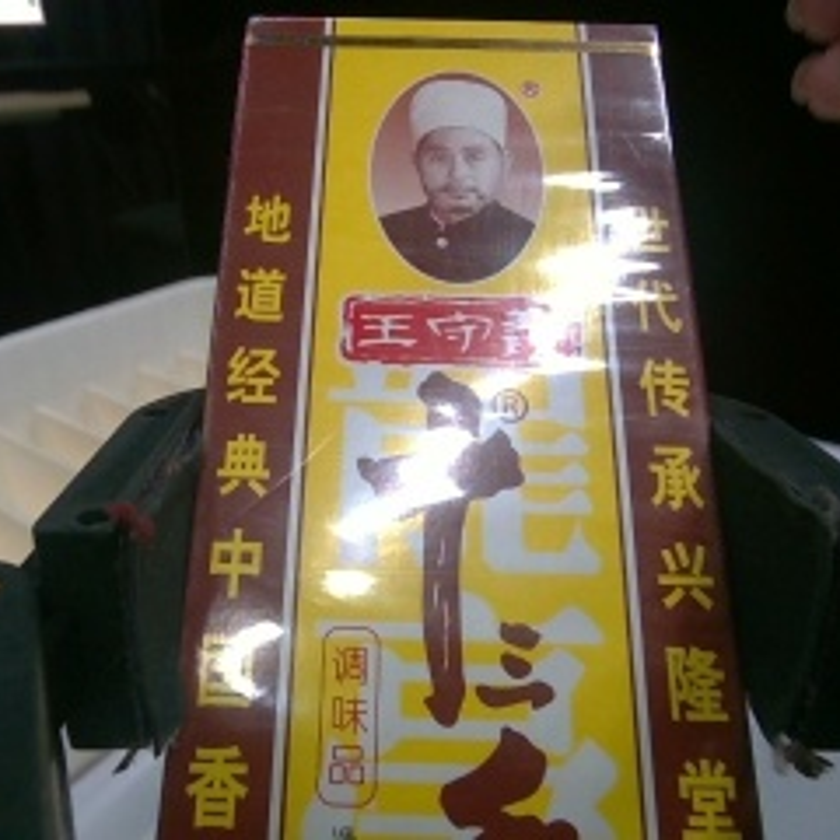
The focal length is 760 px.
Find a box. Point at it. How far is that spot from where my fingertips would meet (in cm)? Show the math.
Where the fingertips would meet: at (439, 471), depth ≈ 11.4 cm
Box: at (460, 642), depth ≈ 7.1 cm
Forward = object depth − fingertip depth = 7.1 − 11.4 = -4.3 cm
Right of the fingertips ≈ -0.2 cm
Down from the fingertips ≈ 1.3 cm
Total distance = √(forward² + right² + down²) = √((-4.3)² + (-0.2)² + 1.3²) = 4.5 cm
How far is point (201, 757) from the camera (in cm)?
6.7
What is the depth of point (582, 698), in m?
0.069
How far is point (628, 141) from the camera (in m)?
0.091
